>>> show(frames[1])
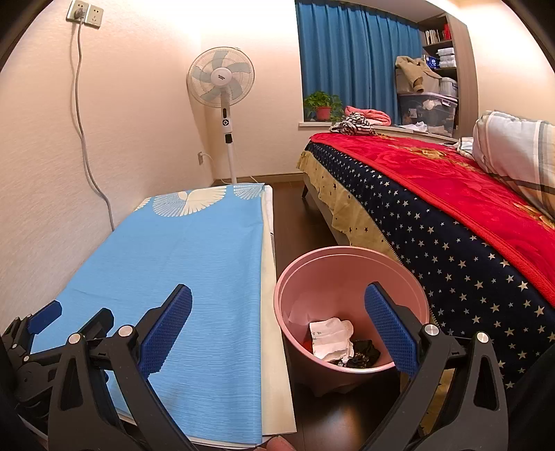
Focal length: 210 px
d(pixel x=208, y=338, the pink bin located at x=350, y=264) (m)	0.292
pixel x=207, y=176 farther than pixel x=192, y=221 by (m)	1.024
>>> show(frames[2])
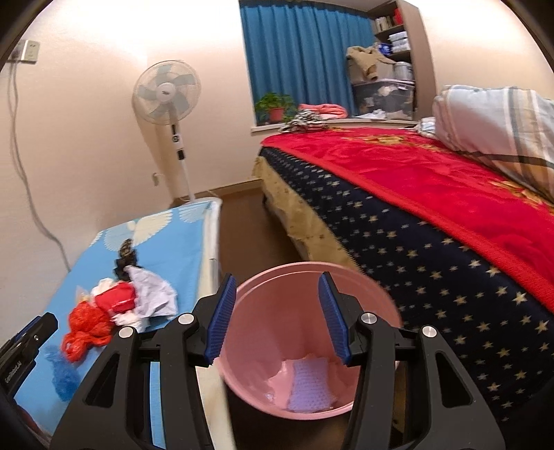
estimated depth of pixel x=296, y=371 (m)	0.402
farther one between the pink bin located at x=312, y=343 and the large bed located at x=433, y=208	pink bin
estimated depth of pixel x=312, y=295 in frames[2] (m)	0.362
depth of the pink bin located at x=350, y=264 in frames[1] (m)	0.397
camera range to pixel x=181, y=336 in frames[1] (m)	0.233
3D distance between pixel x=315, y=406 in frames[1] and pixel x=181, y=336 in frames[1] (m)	0.344
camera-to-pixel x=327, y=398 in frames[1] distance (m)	0.352
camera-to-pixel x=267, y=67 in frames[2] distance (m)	1.790
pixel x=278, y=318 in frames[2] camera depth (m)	0.372
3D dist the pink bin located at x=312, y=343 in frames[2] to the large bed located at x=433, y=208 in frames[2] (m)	0.375
